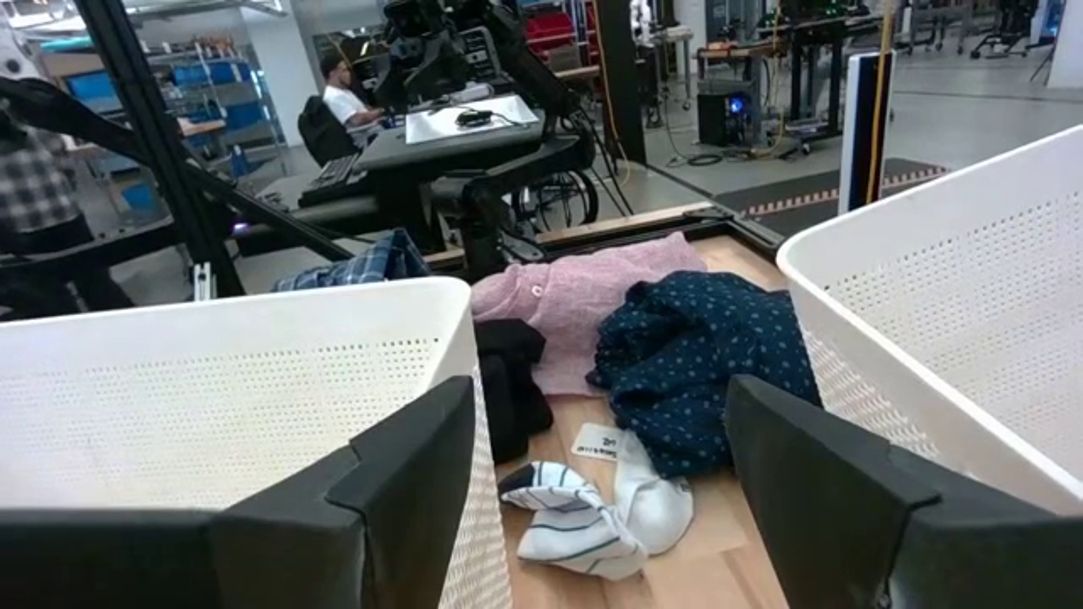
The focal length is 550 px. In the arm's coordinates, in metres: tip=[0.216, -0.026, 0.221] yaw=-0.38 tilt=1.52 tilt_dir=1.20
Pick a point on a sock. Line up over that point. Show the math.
Sock: at (577, 538)
Spot straight below the gripper: below the image
Offset right in the image: about -0.025 m
Offset up in the image: about 0.159 m
Image right, in the arm's axes = (cos(yaw), sin(yaw)) = (cos(-0.38), sin(-0.38)) = (0.929, -0.371)
Image up, in the arm's axes = (-sin(yaw), cos(yaw)) = (0.371, 0.929)
Move = offset right * image right + offset up * image up = -0.025 * (0.929, -0.371) + 0.159 * (0.371, 0.929) = (0.036, 0.157) m
New position = tip + move = (0.216, -0.026) + (0.036, 0.157) = (0.252, 0.131) m
Distance to move = sqrt(0.036^2 + 0.157^2) = 0.161 m
Lined up before the move (within 0.02 m)? 0.161 >= 0.02, so no
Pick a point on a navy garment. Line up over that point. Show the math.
Navy garment: at (701, 329)
Spot straight below the gripper: below the image
Offset right in the image: about 0.088 m
Offset up in the image: about 0.297 m
Image right, in the arm's axes = (cos(yaw), sin(yaw)) = (cos(-0.38), sin(-0.38)) = (0.929, -0.371)
Image up, in the arm's axes = (-sin(yaw), cos(yaw)) = (0.371, 0.929)
Move = offset right * image right + offset up * image up = 0.088 * (0.929, -0.371) + 0.297 * (0.371, 0.929) = (0.192, 0.243) m
New position = tip + move = (0.216, -0.026) + (0.192, 0.243) = (0.408, 0.217) m
Distance to move = sqrt(0.192^2 + 0.243^2) = 0.310 m
Lined up before the move (within 0.02 m)? 0.310 >= 0.02, so no
